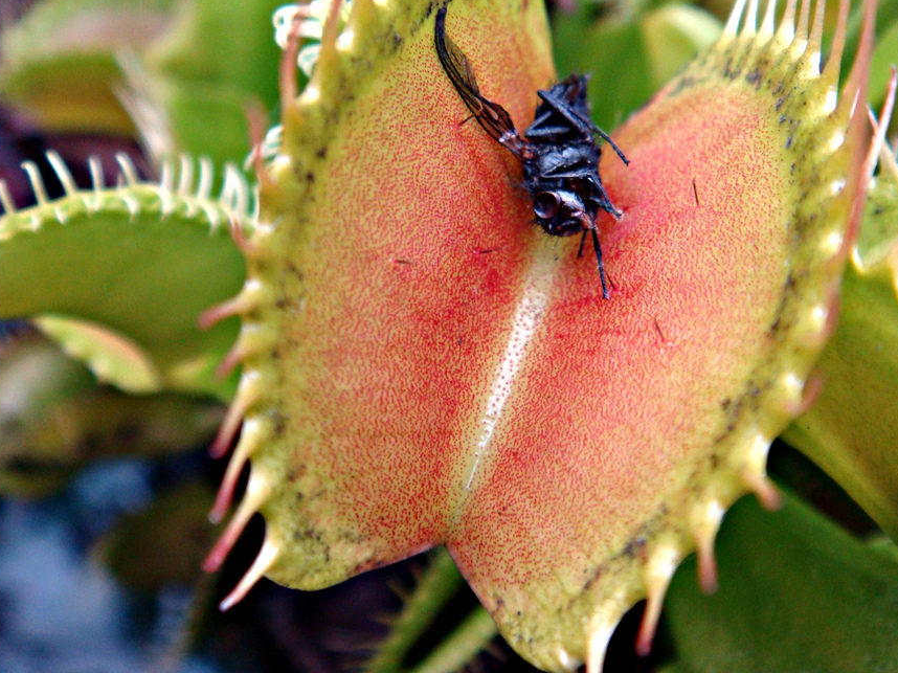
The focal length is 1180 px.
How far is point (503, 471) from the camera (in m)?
0.037
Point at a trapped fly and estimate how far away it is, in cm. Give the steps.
Location: (544, 149)
Endpoints: (440, 9), (608, 297)
Span in the image = √((608 − 440)² + (297 − 9)²) = 333 px
Real span ≈ 1.1 cm
Depth = focal length × real span / span in the image = 1180 × 1.1 / 333 = 3.9 cm
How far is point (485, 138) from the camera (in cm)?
3.7
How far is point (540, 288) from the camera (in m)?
0.038
